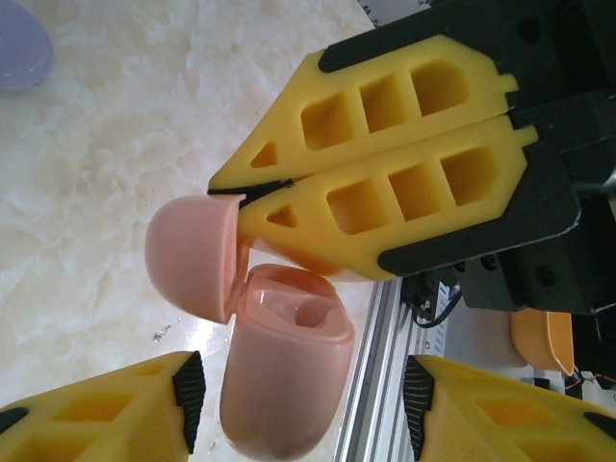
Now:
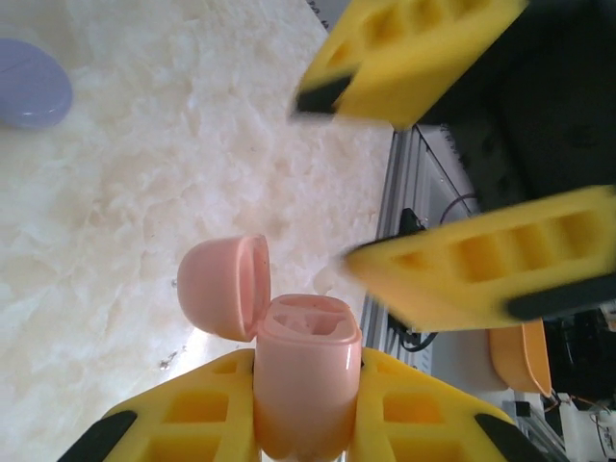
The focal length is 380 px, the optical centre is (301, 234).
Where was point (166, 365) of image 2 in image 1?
[159, 338]
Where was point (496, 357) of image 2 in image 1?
[516, 334]
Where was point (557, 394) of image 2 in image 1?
[580, 371]
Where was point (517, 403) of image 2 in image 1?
[536, 380]
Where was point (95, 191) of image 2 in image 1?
[83, 158]
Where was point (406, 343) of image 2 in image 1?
[419, 318]
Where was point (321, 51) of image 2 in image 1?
moved
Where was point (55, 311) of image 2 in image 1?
[40, 282]
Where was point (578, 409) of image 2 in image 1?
[602, 387]
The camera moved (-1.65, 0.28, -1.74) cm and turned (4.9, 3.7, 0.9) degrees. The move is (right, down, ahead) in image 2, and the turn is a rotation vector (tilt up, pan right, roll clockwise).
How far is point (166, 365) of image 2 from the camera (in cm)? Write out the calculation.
In image 1: (159, 338)
Lens distortion: small
Corrected for the turn = (159, 338) rotated by (-4.9, -3.7, -0.9) degrees = (128, 380)
Shift in x = 128 - 166 = -38 px
Pixels from centre = 128 - 301 = -173 px
Depth = (focal length × move right - pixels from centre × move ahead) / shift = (380 × (-1.65) - (-173) × (-1.74)) / (-38) = (-627 - 301.02) / (-38) = -928.02 / (-38) = 24.4 cm
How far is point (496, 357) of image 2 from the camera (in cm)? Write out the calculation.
In image 1: (516, 334)
Lens distortion: small
Corrected for the turn = (516, 334) rotated by (-4.9, -3.7, -0.9) degrees = (491, 362)
Shift in x = 491 - 496 = -5 px, too small to triangulate
Estimated depth ≈ 70.2 cm
